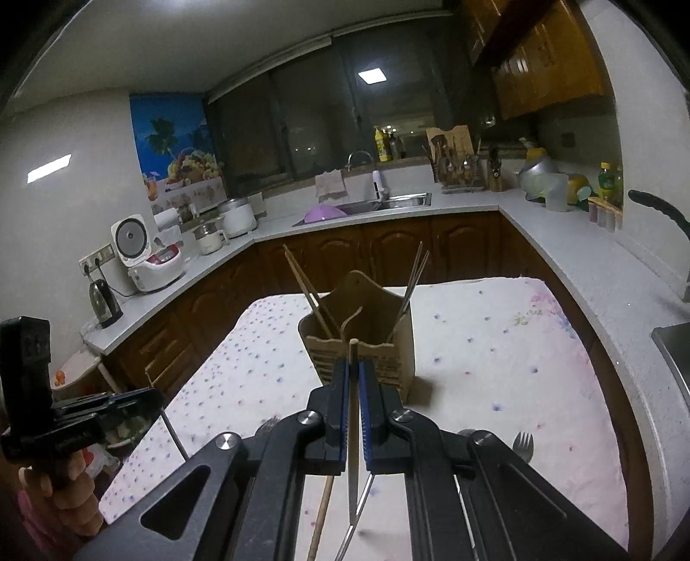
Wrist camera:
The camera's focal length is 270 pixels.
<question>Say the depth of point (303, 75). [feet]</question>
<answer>5.2</answer>
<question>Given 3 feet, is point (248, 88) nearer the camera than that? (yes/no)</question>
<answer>No.</answer>
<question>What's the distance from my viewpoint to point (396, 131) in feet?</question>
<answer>5.4</answer>
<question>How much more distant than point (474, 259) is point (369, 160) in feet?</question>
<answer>1.8</answer>
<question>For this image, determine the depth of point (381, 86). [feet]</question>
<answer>4.9</answer>
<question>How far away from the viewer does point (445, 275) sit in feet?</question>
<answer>4.4</answer>
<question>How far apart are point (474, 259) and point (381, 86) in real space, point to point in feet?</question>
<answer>4.7</answer>
